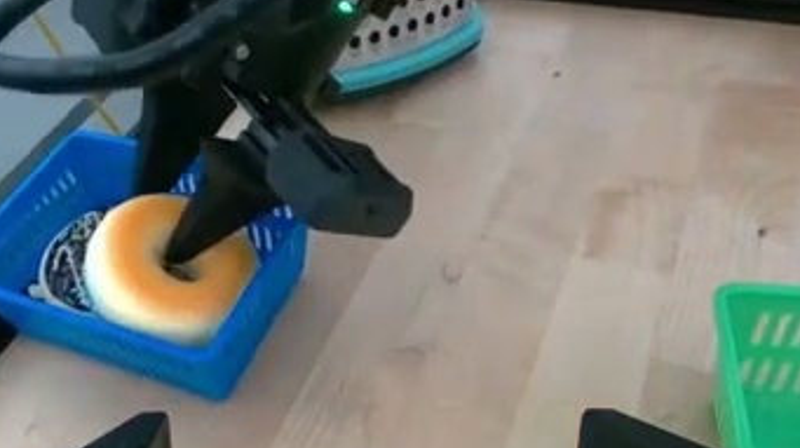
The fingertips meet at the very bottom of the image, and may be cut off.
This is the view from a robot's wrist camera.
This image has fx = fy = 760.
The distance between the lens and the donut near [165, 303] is 325 mm.
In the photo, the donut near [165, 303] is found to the left of the gripper.
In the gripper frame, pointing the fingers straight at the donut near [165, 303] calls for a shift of 68 mm to the left and 56 mm down.
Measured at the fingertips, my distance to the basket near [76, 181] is 347 mm.
